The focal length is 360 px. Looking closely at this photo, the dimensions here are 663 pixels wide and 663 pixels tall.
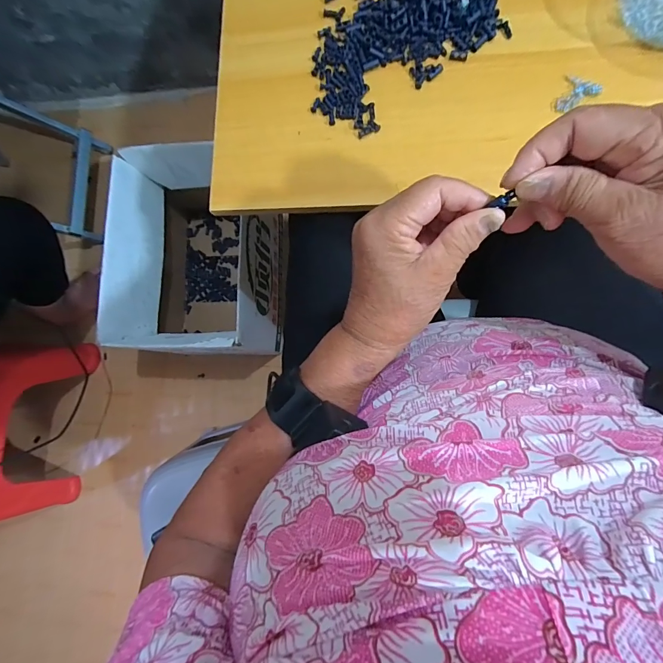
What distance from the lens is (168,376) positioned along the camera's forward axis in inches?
37.24

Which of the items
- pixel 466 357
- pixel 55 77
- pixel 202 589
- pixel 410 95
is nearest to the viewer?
pixel 202 589

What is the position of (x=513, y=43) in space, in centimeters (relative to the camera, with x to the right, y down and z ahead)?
(19.5, -30.7, 38.9)

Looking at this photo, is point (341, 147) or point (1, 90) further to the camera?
point (1, 90)

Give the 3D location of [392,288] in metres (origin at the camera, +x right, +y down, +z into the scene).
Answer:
(0.038, -0.027, 0.228)

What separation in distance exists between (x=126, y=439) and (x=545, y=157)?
110.0 cm

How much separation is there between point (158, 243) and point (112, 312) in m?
0.196

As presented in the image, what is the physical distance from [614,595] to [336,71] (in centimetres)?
48.9

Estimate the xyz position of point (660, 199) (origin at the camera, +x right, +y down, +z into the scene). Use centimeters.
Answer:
(15.6, -6.3, 17.3)

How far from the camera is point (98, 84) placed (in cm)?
104.3

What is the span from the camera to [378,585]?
144 mm

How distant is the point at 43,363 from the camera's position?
0.806m

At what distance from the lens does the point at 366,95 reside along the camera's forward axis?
405 mm

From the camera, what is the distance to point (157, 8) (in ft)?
2.660

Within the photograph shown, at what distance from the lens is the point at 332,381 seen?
0.253m

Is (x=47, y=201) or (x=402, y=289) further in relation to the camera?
(x=47, y=201)

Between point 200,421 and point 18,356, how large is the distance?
1.335 feet

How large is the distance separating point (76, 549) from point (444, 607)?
3.855ft

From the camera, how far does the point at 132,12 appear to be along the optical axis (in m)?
0.826

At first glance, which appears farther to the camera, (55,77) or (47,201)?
(47,201)

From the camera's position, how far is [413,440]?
0.204m

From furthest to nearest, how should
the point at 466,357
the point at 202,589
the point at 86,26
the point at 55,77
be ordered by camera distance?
the point at 55,77, the point at 86,26, the point at 466,357, the point at 202,589

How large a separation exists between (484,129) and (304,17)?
0.824 ft
